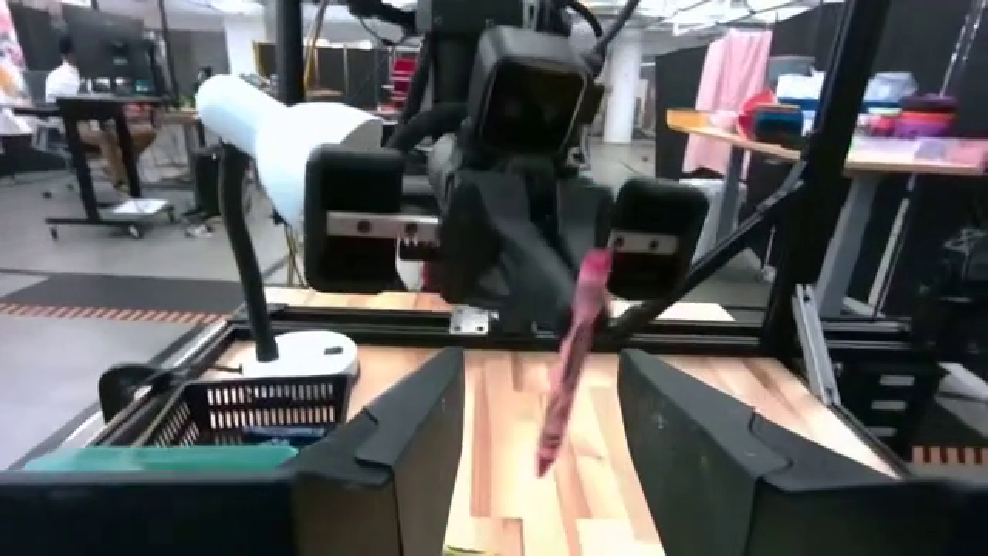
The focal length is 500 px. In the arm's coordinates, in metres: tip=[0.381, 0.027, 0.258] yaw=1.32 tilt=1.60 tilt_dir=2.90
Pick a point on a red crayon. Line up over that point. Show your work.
Red crayon: pixel (564, 363)
Going straight down, the gripper lands: below the picture
Offset right in the picture ~ 0.013 m
Offset up in the picture ~ 0.054 m
Picture right, in the arm's axes = (cos(yaw), sin(yaw)) = (cos(1.32), sin(1.32)) = (0.248, 0.969)
Picture up, in the arm's axes = (-sin(yaw), cos(yaw)) = (-0.969, 0.248)
Move = offset right * picture right + offset up * picture up = 0.013 * (0.248, 0.969) + 0.054 * (-0.969, 0.248) = (-0.049, 0.026) m
Goal = tip + move = (0.381, 0.027) + (-0.049, 0.026) = (0.332, 0.053) m
Distance to move = sqrt((-0.049)**2 + 0.026**2) = 0.055 m
Lined up before moving (within 0.02 m)? 0.055 >= 0.02, so no
